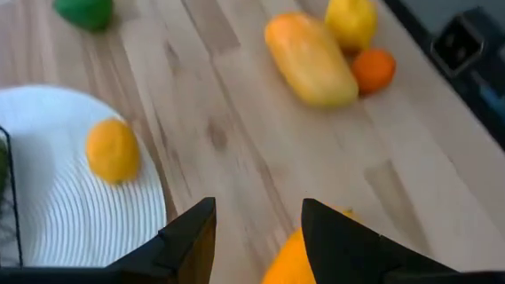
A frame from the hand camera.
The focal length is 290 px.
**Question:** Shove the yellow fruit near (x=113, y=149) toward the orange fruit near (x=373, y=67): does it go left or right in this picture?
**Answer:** right

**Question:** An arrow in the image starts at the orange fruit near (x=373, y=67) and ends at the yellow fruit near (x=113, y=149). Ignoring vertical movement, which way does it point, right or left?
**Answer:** left

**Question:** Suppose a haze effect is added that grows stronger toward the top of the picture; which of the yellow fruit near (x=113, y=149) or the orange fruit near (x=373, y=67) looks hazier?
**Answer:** the orange fruit

